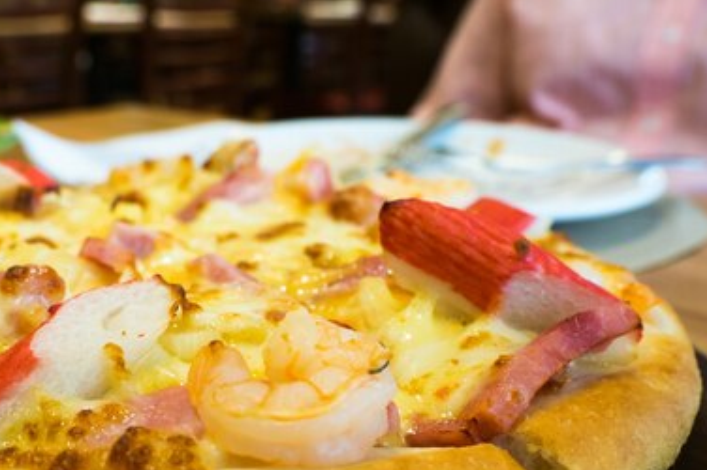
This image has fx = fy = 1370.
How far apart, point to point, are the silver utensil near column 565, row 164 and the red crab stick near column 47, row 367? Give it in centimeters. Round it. 31
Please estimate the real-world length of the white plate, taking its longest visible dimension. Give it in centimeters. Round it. 25
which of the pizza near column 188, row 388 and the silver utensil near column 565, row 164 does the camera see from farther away silver utensil
